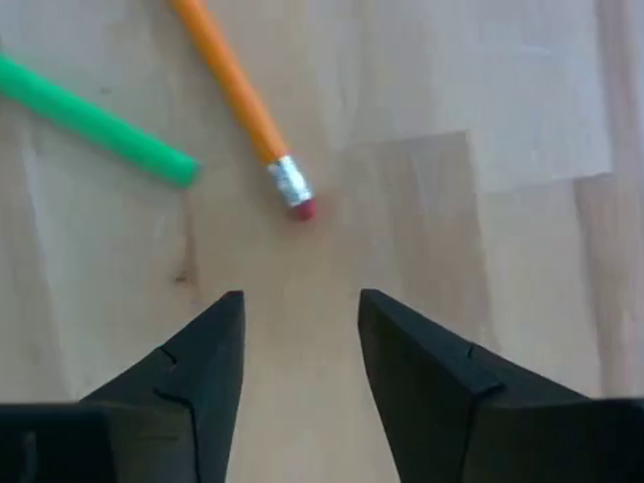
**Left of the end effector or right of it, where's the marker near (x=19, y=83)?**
Left.

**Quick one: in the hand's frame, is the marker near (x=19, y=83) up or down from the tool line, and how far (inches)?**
2.1 inches up.

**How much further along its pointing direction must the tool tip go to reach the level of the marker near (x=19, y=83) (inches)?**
About 1.4 inches.

